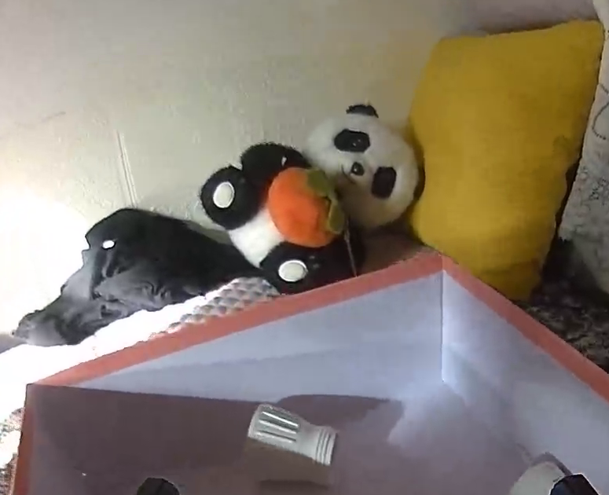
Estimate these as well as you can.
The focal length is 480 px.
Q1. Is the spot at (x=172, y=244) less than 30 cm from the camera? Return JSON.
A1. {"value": false}

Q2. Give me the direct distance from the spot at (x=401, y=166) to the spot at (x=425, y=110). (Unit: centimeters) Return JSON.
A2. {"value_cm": 12.6}

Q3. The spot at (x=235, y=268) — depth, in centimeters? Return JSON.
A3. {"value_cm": 70.8}

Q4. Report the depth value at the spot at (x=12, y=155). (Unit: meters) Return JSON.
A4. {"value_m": 0.647}

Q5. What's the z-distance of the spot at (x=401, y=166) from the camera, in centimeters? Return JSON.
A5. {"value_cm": 65.4}

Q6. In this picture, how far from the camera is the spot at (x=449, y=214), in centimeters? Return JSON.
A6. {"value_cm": 61.9}

